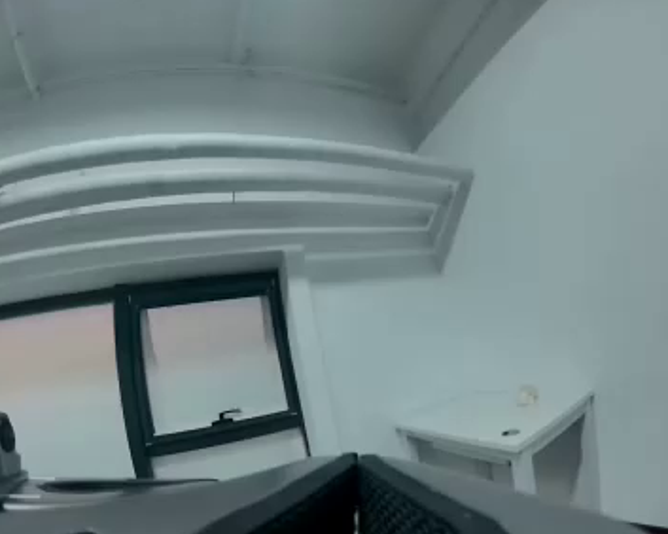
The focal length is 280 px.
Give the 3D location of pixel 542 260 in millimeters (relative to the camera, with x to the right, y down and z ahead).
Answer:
(981, -58, 1164)

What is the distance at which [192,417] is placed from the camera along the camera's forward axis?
1.369 m

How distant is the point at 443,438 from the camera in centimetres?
98.5

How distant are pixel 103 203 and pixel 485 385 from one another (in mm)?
2245

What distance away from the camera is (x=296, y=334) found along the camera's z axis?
140.0 centimetres

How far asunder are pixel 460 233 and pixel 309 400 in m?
1.319

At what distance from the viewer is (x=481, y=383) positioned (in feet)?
4.932

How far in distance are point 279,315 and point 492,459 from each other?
1.326 meters

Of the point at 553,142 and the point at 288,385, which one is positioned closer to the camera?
the point at 553,142

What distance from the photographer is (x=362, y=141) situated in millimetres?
2052

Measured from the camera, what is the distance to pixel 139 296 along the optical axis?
1.483 meters

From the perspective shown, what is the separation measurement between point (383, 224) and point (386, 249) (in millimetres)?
182

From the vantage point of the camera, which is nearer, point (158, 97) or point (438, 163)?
point (438, 163)

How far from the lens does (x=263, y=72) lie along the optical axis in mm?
1995

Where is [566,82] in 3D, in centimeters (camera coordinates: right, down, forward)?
(100.6, -87.7, 95.9)

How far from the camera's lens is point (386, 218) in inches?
74.96

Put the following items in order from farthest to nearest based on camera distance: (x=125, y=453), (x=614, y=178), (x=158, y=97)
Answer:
(x=158, y=97)
(x=125, y=453)
(x=614, y=178)

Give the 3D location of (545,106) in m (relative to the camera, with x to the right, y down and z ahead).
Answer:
(0.969, -0.796, 1.083)

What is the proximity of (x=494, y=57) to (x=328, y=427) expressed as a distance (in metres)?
2.185

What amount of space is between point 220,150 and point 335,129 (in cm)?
113.6

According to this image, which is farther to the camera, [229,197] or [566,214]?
[229,197]

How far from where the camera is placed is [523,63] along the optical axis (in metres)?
1.158

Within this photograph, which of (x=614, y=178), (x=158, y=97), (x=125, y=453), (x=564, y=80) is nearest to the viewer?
(x=614, y=178)
